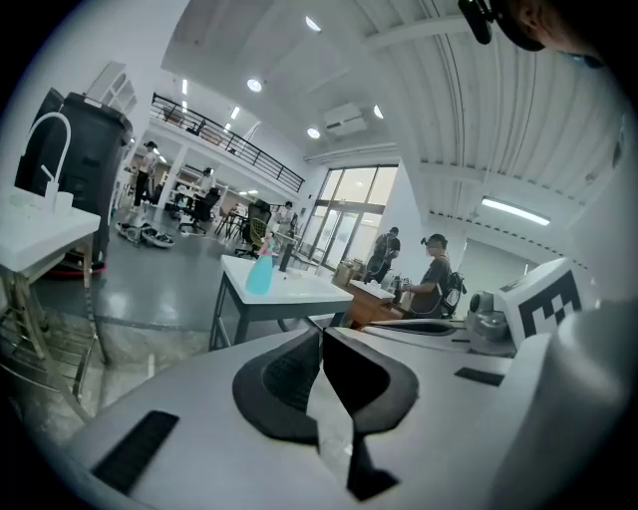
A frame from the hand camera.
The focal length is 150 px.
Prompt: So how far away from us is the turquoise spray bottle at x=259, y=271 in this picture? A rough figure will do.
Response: About 47 centimeters from the camera.

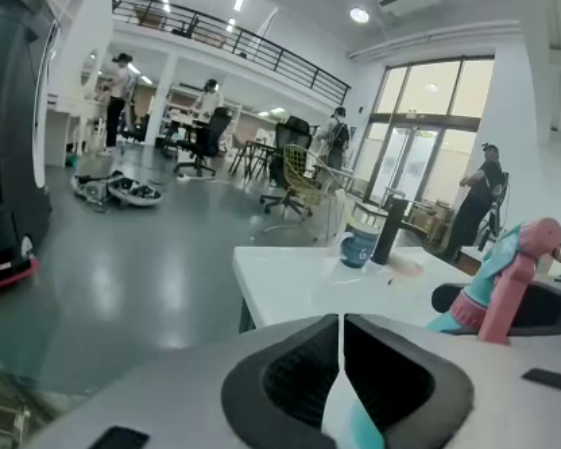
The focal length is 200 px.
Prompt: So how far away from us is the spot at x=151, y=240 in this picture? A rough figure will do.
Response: About 124 centimeters from the camera.

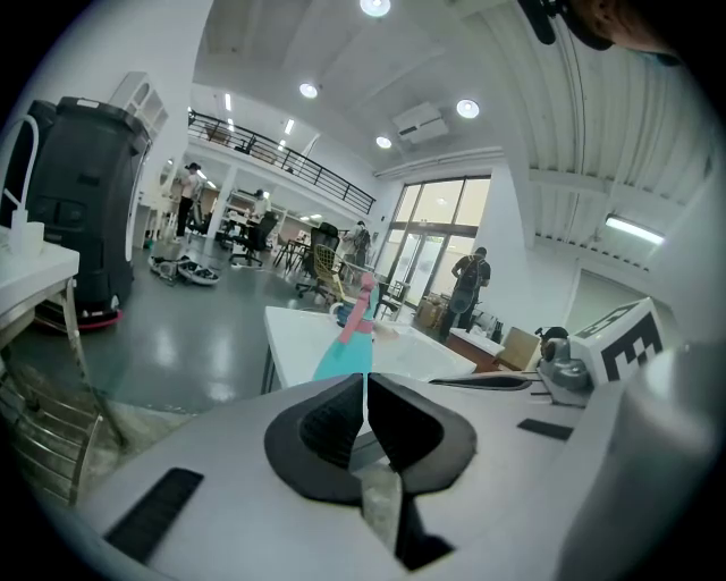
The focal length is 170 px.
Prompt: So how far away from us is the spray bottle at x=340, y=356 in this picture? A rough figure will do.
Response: About 20 centimeters from the camera.

